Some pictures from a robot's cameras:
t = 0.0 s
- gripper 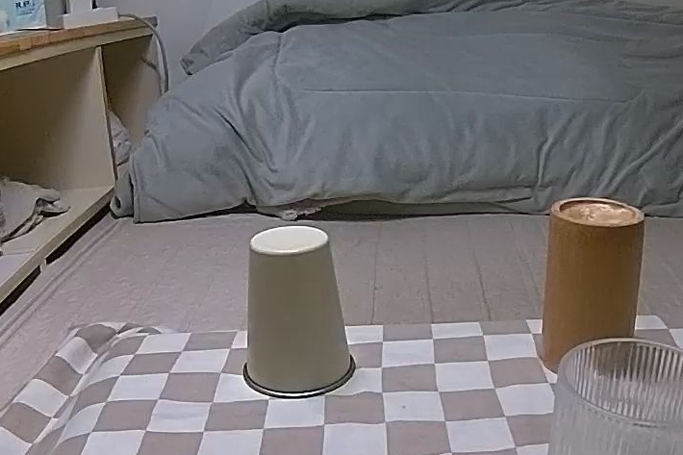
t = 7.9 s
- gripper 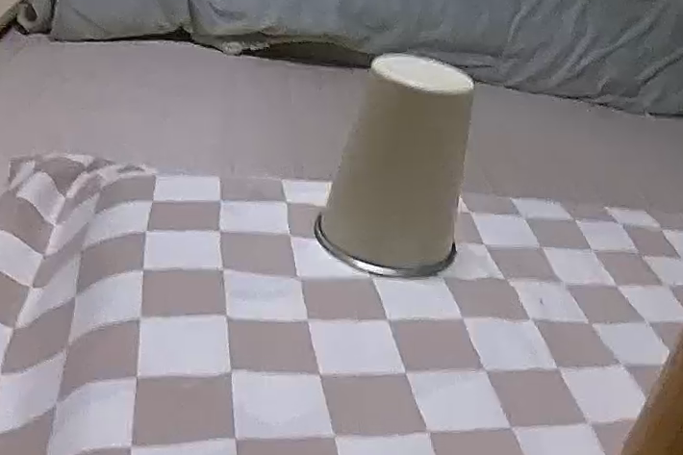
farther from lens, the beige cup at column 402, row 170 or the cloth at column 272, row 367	the beige cup
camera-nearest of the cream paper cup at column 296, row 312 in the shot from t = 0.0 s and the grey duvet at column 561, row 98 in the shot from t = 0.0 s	the cream paper cup
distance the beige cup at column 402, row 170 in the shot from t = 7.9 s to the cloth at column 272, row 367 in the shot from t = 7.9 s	0.131 meters
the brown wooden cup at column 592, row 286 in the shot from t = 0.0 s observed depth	0.481 meters
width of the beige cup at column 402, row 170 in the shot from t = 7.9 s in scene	0.068 meters
